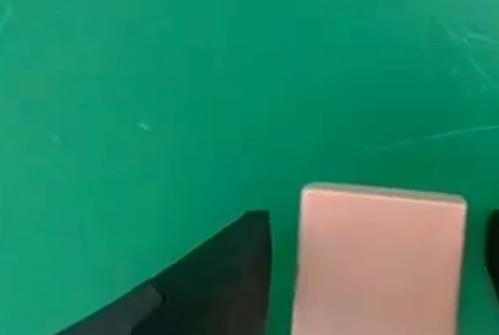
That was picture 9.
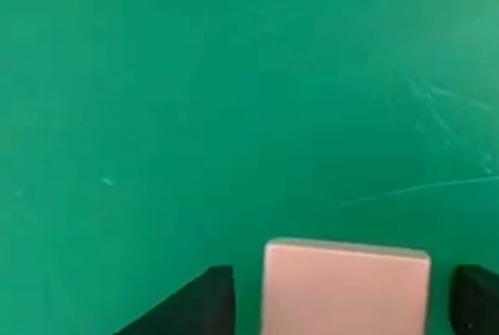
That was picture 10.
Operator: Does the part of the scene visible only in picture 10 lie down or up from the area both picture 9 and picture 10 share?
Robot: up
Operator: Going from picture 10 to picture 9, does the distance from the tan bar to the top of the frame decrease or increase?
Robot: decrease
